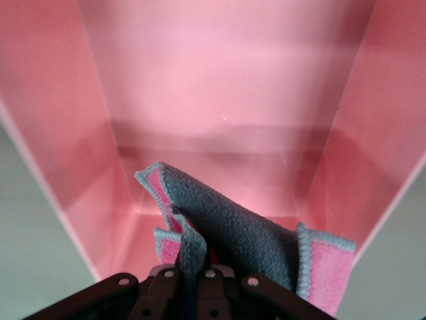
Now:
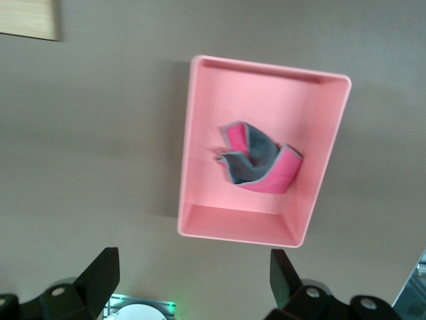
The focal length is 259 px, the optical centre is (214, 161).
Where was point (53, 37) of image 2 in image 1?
out of view
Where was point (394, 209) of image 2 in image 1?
out of view
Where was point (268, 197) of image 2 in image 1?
[268, 195]
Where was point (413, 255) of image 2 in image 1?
out of view
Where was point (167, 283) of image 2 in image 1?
hidden
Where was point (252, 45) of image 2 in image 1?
out of view
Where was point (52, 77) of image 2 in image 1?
out of view
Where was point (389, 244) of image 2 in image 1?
out of view
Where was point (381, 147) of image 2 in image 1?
out of view
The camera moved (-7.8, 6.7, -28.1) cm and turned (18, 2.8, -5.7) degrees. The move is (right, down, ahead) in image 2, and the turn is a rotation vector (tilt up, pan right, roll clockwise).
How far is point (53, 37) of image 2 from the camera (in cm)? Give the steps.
In image 1: out of view, so can't triangulate
Depth ≈ 45.3 cm
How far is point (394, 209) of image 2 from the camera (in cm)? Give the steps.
In image 1: out of view, so can't triangulate
Depth ≈ 58.5 cm
